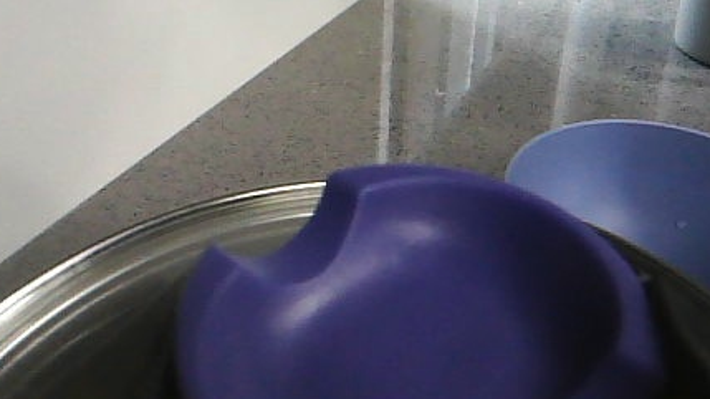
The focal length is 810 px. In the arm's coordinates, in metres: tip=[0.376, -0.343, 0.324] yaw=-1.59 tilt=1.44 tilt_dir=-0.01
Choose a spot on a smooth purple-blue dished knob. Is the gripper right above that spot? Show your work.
Smooth purple-blue dished knob: pixel (411, 363)
Spot straight below the gripper: (423, 329)
Offset right in the image ≈ -0.002 m
Offset up in the image ≈ -0.012 m
Image right, in the arm's axes = (cos(yaw), sin(yaw)) = (cos(-1.59), sin(-1.59)) = (-0.019, -1.000)
Image up, in the arm's axes = (-sin(yaw), cos(yaw)) = (1.000, -0.019)
Move = offset right × image right + offset up × image up = -0.002 × (-0.019, -1.000) + (-0.012) × (1.000, -0.019) = (-0.012, 0.002) m
Target = tip + move = (0.376, -0.343) + (-0.012, 0.002) = (0.364, -0.341) m
Distance to move = √((-0.012)² + 0.002²) = 0.012 m
Lined up (within 0.02 m)? 0.012 < 0.02, so yes
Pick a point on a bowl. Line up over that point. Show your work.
Bowl: pixel (674, 214)
Spot straight below the gripper: (423, 329)
Offset right in the image ≈ 0.141 m
Offset up in the image ≈ 0.277 m
Image right, in the arm's axes = (cos(yaw), sin(yaw)) = (cos(-1.59), sin(-1.59)) = (-0.019, -1.000)
Image up, in the arm's axes = (-sin(yaw), cos(yaw)) = (1.000, -0.019)
Move = offset right × image right + offset up × image up = 0.141 × (-0.019, -1.000) + 0.277 × (1.000, -0.019) = (0.274, -0.146) m
Target = tip + move = (0.376, -0.343) + (0.274, -0.146) = (0.650, -0.489) m
Distance to move = √(0.274² + (-0.146)²) = 0.310 m
Lined up before moving (within 0.02 m)? 0.310 ≥ 0.02, so no
